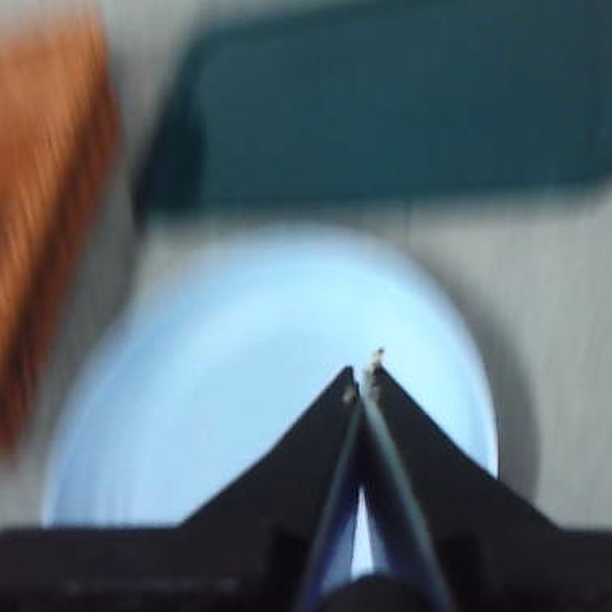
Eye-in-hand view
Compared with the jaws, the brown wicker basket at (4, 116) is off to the left.
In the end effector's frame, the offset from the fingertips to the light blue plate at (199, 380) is 7.7 cm left, 11.1 cm down and 19.2 cm forward.
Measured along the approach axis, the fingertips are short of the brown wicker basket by 37.3 cm.
